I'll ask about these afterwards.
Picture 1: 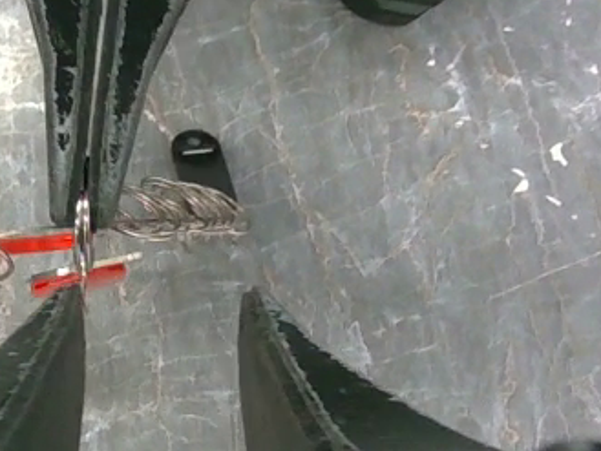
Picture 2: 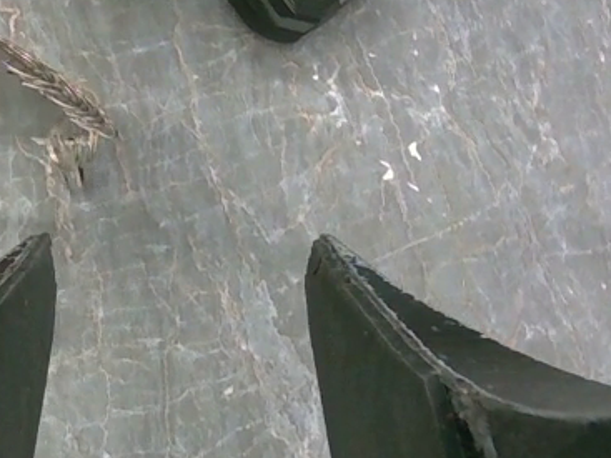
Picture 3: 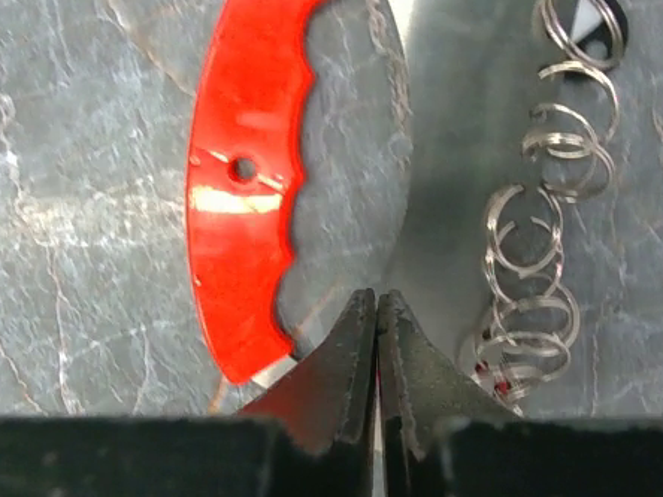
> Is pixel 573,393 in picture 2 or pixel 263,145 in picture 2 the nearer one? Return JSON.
{"result": "pixel 573,393 in picture 2"}
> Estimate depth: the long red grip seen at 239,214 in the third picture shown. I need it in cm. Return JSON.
{"result_cm": 16.9}
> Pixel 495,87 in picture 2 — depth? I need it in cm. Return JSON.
{"result_cm": 48.6}
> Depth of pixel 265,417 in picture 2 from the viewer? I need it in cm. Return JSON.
{"result_cm": 38.2}
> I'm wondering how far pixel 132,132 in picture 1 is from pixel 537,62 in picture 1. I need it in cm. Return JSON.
{"result_cm": 30.4}
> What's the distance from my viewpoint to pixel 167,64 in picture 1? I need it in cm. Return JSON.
{"result_cm": 34.3}
